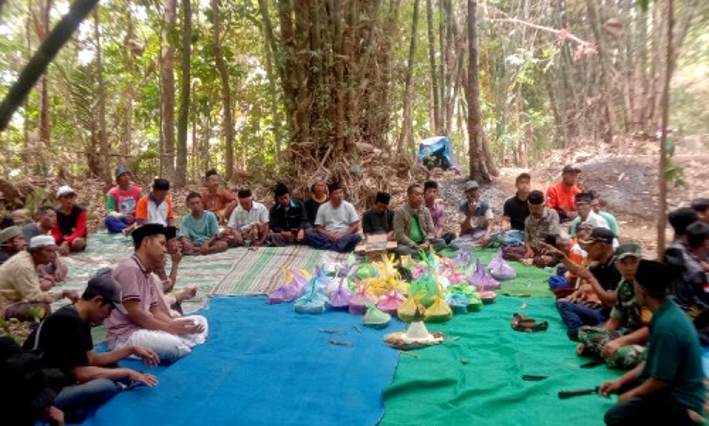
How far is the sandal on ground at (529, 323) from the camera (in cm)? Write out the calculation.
Edge pixels: (510, 319), (547, 329)
True span ≈ 27.0 cm
Span in pixels = √((547 - 510)² + (329 - 319)²) = 38 px
Focal length ≈ 600 px
Depth = focal length × true span / span in pixels = 600 × 27.0 / 38 = 426.3 cm
